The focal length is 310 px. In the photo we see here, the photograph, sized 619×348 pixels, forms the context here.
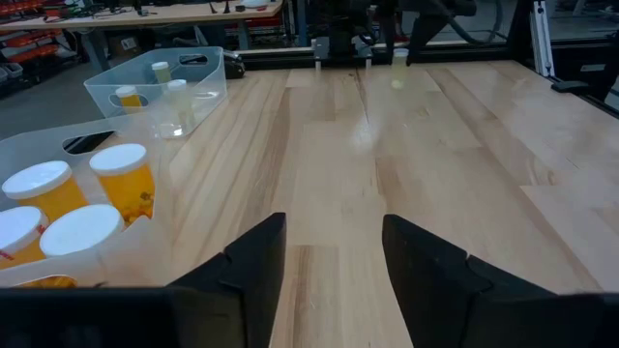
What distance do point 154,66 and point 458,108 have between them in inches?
19.43

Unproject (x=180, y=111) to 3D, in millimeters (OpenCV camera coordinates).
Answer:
(-186, -93, 441)

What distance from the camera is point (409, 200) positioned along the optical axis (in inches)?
12.41

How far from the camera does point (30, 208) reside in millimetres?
217

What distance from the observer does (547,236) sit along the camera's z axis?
26.8 centimetres

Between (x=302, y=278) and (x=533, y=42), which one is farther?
(x=533, y=42)

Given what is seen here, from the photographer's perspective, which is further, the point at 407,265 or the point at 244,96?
the point at 244,96

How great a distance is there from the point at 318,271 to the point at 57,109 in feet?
12.163

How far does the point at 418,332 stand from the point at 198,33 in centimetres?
321.7

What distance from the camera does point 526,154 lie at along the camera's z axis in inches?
14.46

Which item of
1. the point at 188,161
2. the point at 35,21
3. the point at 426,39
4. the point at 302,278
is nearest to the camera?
the point at 302,278

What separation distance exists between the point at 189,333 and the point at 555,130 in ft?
1.665

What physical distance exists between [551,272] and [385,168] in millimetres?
178

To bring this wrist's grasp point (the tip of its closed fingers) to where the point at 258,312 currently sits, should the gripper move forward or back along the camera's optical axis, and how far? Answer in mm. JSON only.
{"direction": "back", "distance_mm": 39}

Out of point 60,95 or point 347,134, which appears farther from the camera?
point 60,95

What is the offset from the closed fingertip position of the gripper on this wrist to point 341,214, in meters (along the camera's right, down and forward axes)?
(0.019, 0.017, 0.195)

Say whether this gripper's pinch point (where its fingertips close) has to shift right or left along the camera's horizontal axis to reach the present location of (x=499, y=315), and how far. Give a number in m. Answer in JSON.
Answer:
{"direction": "right", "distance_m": 0.021}

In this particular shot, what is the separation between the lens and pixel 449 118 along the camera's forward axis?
0.452 metres

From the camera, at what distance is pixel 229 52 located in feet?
2.151

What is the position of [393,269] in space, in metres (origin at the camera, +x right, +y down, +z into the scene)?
(0.025, 0.028, 0.096)

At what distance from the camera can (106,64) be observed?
296.2 cm

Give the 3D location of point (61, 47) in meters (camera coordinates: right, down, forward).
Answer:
(-3.017, -1.557, 3.728)

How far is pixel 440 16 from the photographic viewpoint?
1.480ft

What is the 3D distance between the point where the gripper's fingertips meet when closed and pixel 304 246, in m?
0.172

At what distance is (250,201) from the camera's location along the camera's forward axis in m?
0.327

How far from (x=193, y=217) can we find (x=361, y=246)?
166 millimetres

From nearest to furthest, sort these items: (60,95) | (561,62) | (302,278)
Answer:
(302,278)
(561,62)
(60,95)
